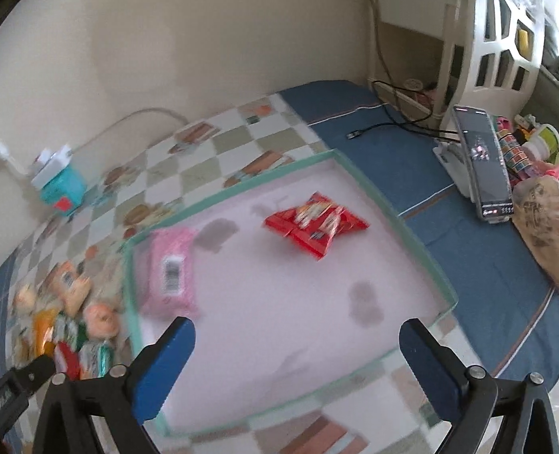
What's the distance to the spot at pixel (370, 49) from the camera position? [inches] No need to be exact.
About 17 in.
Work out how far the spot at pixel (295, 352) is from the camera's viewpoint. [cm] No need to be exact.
About 20 cm.
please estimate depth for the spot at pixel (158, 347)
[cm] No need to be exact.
About 8 cm.
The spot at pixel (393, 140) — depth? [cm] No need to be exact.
About 35 cm.
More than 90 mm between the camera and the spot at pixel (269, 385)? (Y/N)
Y.
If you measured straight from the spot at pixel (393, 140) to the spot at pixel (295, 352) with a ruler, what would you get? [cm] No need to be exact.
About 34 cm.
